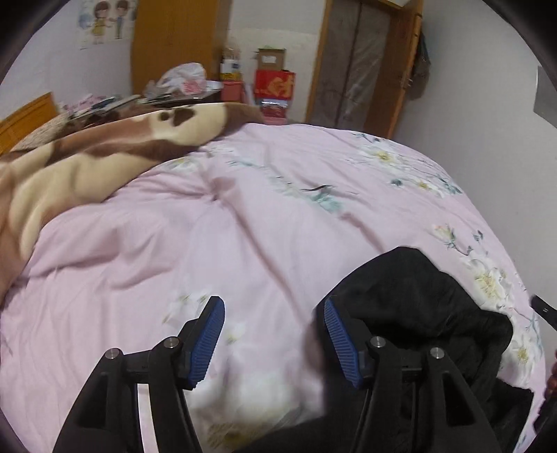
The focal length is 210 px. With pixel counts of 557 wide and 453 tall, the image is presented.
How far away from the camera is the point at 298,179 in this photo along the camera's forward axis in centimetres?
47.5

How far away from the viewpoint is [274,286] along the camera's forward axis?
11.14 inches

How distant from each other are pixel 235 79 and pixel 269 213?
1990 millimetres

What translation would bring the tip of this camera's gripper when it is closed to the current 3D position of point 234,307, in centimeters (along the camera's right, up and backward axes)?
(-5.1, -4.4, -12.2)

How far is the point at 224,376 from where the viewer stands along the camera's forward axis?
19.3 centimetres

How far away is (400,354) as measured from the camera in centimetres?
6.5

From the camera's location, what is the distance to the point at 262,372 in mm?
205

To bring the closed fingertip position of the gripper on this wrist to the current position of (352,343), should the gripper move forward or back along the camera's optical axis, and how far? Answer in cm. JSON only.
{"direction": "back", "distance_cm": 5.6}

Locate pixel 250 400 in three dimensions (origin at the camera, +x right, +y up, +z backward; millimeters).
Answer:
(-27, -166, -181)

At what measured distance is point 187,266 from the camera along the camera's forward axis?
27.0 centimetres

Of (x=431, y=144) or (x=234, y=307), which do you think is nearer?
(x=234, y=307)

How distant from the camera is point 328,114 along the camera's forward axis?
2.226 m

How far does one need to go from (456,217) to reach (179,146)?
30.29 inches

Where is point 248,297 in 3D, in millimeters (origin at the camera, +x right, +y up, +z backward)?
(-35, -69, -267)

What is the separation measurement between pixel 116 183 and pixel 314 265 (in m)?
0.445

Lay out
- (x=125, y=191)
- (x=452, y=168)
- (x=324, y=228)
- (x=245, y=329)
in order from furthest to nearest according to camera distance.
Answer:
(x=452, y=168) > (x=125, y=191) > (x=324, y=228) > (x=245, y=329)

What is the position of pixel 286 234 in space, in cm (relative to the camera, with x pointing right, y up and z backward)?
(1.6, 1.3, -30.9)

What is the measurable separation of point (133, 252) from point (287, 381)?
0.884 ft

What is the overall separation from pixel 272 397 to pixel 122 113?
2.889 ft

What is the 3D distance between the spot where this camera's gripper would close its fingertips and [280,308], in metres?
0.138

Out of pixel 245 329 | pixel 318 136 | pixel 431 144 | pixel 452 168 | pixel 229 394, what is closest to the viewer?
pixel 229 394

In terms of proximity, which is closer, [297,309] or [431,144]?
[297,309]

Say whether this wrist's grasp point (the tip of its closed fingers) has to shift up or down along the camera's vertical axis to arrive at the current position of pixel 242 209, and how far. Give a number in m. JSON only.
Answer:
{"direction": "up", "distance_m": 0.090}

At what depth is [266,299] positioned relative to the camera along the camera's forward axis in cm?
26.9

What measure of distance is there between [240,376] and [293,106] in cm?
238.8

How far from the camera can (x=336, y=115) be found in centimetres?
224.1

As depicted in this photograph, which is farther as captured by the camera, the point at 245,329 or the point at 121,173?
the point at 121,173
